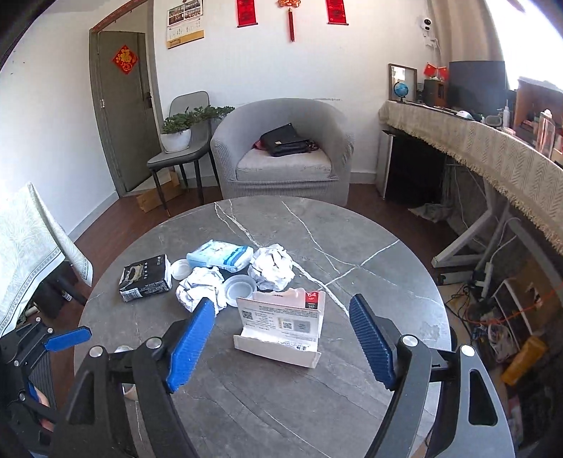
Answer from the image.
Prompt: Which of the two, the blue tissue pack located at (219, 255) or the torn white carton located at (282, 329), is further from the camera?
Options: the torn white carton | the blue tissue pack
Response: the blue tissue pack

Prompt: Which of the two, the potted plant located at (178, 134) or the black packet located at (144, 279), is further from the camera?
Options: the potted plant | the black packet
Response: the potted plant

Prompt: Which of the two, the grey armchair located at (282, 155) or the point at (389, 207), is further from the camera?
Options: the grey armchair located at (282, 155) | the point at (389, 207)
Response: the point at (389, 207)

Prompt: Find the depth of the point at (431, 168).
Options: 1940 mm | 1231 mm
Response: 1231 mm

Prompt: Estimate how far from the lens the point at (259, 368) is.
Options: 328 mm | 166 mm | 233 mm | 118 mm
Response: 166 mm

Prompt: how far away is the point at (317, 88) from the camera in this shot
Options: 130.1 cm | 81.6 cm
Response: 130.1 cm

